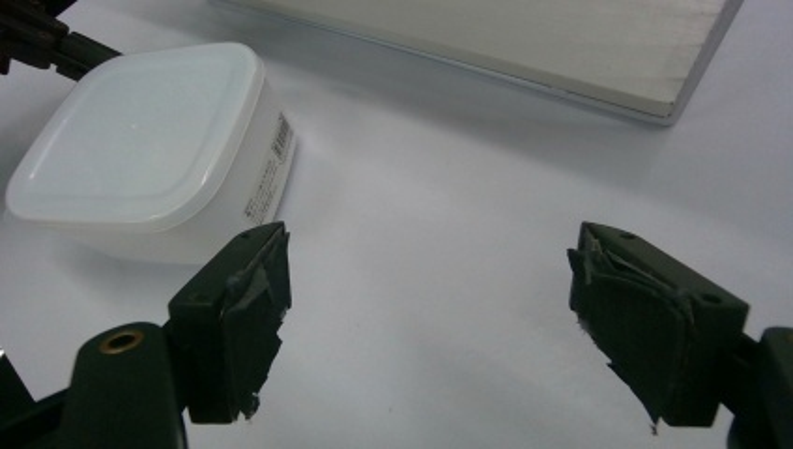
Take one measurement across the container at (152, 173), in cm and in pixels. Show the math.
Physical span ≈ 12.9 cm
Edges: (63, 105), (282, 192)
Apparent span = √((282 − 63)² + (192 − 105)²) = 236 px
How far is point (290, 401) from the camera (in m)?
0.185
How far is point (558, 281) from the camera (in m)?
0.182
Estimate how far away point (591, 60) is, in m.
0.217
